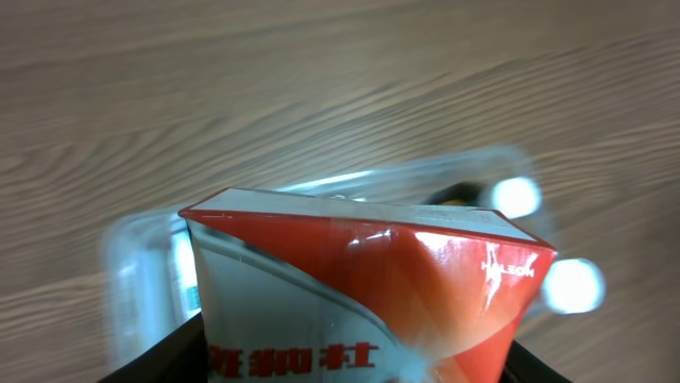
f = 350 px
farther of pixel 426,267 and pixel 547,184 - Pixel 547,184.
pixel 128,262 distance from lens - 12 in.
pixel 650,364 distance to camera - 15 in.
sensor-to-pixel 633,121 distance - 17 in.
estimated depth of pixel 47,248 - 12 in.
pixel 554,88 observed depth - 17 in.
